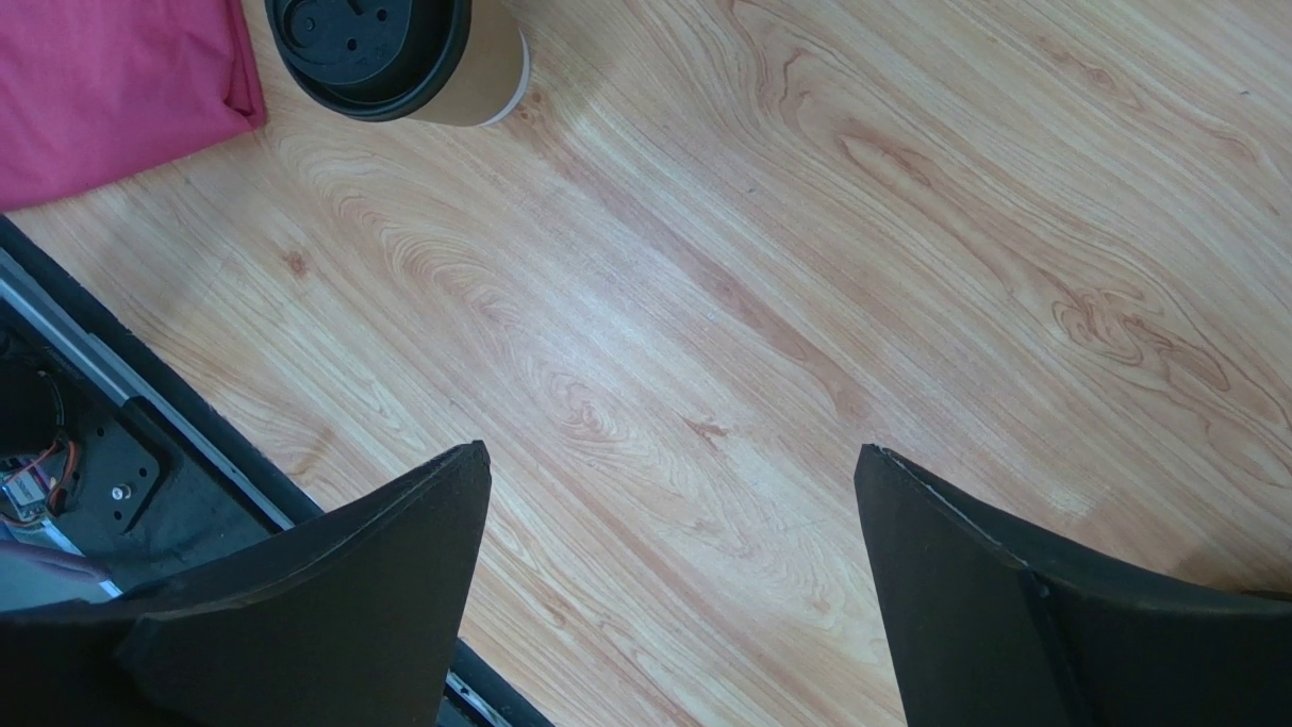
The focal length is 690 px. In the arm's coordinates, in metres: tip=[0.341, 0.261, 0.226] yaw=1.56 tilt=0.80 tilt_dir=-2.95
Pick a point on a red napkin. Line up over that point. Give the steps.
Red napkin: at (112, 80)
Going straight down, the gripper lands at: (756, 371)
Error right in the image ≈ -0.365 m
Error up in the image ≈ 0.165 m
Image right, in the arm's axes = (cos(yaw), sin(yaw)) = (cos(1.56), sin(1.56)) = (0.011, 1.000)
Image up, in the arm's axes = (-sin(yaw), cos(yaw)) = (-1.000, 0.011)
Move = error right * image right + error up * image up = -0.365 * (0.011, 1.000) + 0.165 * (-1.000, 0.011) = (-0.169, -0.363) m
New position = tip + move = (0.341, 0.261) + (-0.169, -0.363) = (0.172, -0.102) m
Length of the move = sqrt((-0.169)^2 + (-0.363)^2) = 0.400 m
Already lined up (within 0.02 m)? 0.400 >= 0.02, so no
